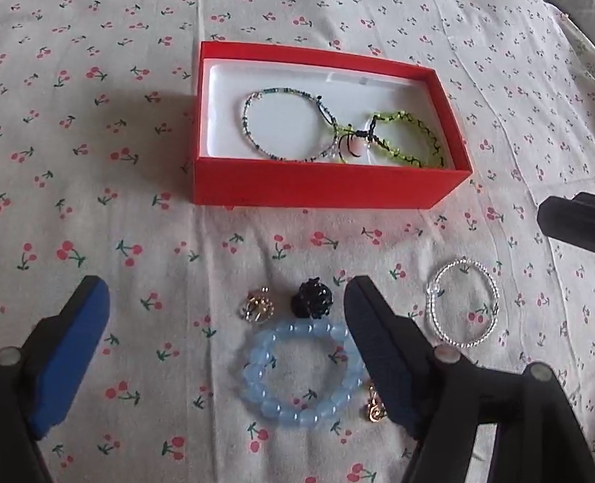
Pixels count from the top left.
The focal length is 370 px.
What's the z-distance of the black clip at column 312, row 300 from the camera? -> 8.2 inches
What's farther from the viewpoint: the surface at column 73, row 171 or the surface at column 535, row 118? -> The surface at column 535, row 118
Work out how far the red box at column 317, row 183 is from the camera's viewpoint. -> 8.4 inches
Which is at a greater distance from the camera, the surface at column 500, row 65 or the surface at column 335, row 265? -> The surface at column 500, row 65
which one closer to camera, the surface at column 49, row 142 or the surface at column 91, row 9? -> The surface at column 49, row 142
